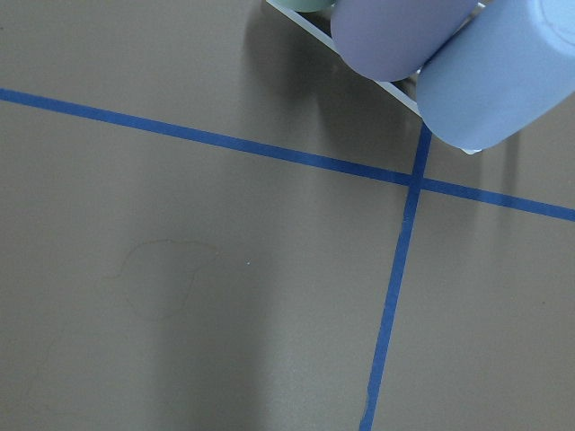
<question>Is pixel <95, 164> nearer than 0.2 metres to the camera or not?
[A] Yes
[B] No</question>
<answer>B</answer>
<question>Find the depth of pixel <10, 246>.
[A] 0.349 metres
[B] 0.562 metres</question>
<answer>A</answer>
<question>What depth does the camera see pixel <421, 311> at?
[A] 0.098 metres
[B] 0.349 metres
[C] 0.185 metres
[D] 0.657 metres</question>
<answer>B</answer>
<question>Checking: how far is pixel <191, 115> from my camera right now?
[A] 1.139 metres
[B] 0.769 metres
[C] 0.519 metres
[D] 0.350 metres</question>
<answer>D</answer>
